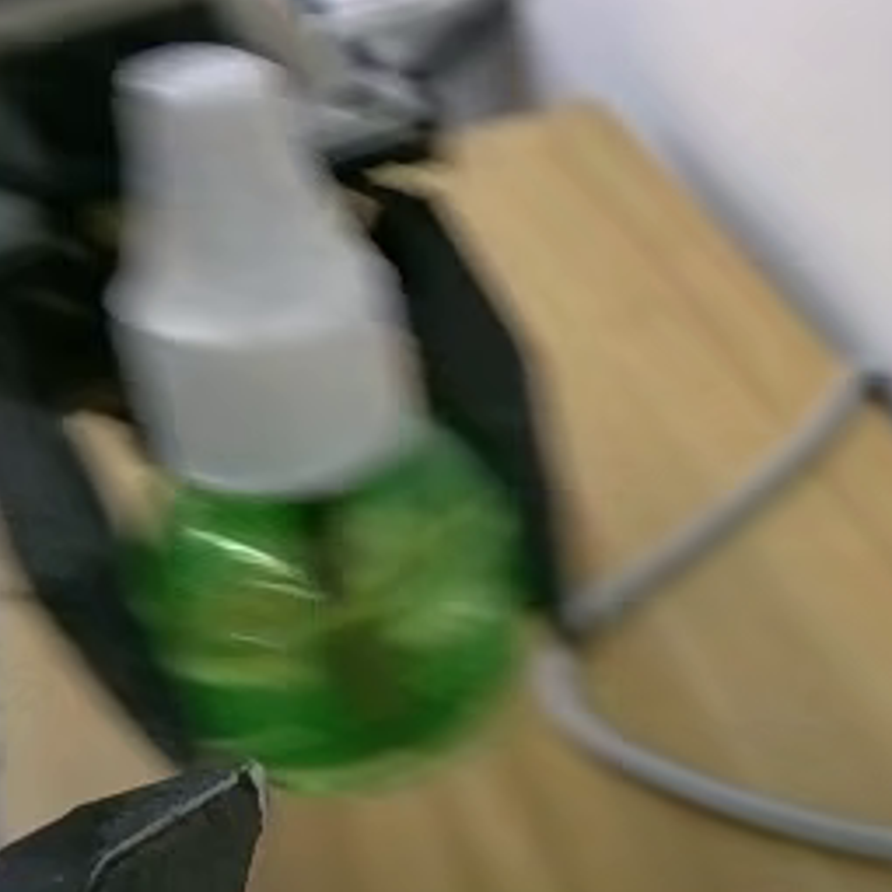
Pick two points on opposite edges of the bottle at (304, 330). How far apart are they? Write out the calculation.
Real span ≈ 7.9 cm
Edge pixels: (278, 71), (350, 785)
Span in the image = √((350 - 278)² + (785 - 71)²) = 718 px
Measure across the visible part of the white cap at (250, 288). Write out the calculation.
Real span ≈ 4.5 cm
Edge pixels: (190, 46), (302, 494)
Span in the image = √((302 - 190)² + (494 - 46)²) = 462 px
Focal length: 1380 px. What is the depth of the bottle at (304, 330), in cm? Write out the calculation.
Distance = focal length × real span / span in the image = 1380 × 7.9 / 718 = 15.2 cm
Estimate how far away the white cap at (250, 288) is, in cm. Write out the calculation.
Distance = focal length × real span / span in the image = 1380 × 4.5 / 462 = 13.4 cm
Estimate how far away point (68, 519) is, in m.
0.17
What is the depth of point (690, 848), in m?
0.34
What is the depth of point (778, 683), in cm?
38.1
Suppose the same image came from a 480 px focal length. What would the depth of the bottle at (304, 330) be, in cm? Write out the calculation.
Distance = focal length × real span / span in the image = 480 × 7.9 / 718 = 5.3 cm
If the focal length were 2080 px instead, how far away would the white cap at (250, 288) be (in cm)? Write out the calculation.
Distance = focal length × real span / span in the image = 2080 × 4.5 / 462 = 20.3 cm
